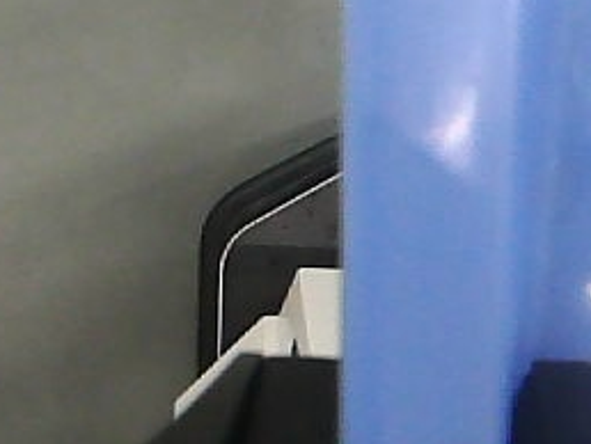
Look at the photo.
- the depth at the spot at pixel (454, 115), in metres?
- approx. 0.086 metres
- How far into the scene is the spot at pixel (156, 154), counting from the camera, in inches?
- approx. 40.0 inches
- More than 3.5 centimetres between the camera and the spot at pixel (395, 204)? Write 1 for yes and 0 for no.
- 1
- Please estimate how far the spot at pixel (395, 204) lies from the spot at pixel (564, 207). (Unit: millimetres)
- approx. 55 millimetres
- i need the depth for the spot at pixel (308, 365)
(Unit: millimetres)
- approx. 107 millimetres
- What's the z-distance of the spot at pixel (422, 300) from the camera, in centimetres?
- approx. 8.9 centimetres
